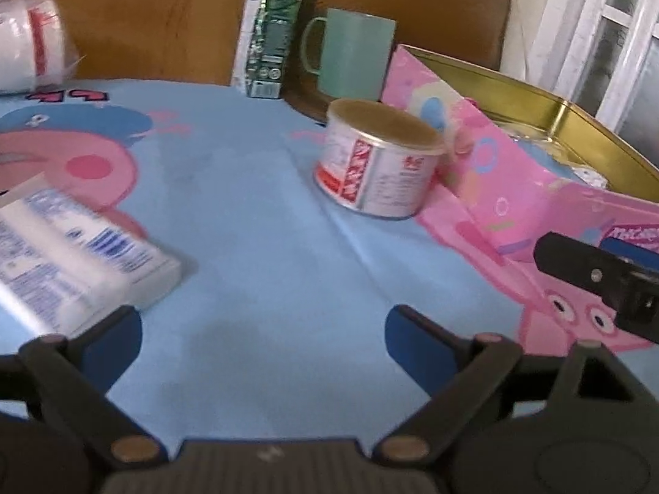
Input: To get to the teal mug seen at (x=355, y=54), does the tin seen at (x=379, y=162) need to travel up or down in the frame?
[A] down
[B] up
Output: B
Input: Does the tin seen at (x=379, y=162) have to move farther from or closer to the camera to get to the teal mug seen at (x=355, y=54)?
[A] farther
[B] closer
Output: A
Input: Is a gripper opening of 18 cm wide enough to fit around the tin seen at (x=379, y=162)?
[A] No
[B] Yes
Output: B
